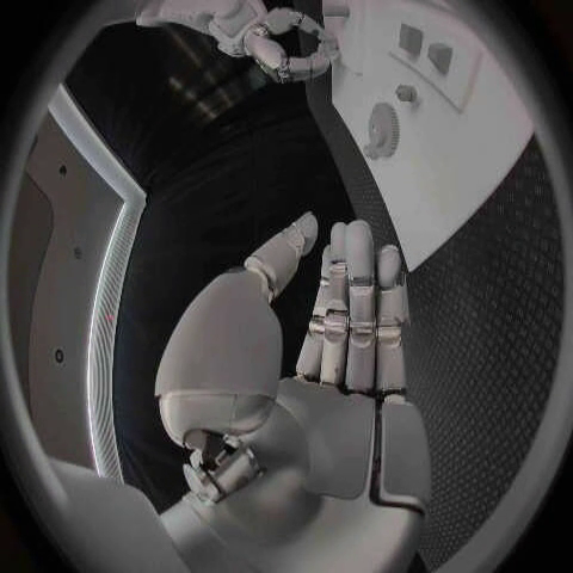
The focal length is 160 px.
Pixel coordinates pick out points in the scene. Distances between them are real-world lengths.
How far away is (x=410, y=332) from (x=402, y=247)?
0.117m

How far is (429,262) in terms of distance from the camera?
0.503 feet

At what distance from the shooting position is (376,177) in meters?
0.228

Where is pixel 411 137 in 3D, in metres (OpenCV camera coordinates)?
(0.138, -0.133, 0.120)

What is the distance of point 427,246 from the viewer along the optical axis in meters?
0.149

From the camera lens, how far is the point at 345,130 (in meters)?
0.290

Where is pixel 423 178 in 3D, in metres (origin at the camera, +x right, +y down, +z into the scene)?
(0.148, -0.095, 0.126)

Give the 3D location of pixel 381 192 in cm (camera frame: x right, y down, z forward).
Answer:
(15.3, -12.3, 22.4)

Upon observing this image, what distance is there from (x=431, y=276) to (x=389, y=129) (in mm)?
153

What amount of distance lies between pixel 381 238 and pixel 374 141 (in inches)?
5.70

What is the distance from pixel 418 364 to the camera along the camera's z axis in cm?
20.0

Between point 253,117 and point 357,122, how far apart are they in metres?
1.277

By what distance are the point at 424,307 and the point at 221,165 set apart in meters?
1.605

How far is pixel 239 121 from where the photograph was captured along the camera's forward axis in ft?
3.506

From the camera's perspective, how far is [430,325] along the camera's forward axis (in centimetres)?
16.6

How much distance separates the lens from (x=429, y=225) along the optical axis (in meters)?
0.139

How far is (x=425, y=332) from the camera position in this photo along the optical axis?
17.9 centimetres
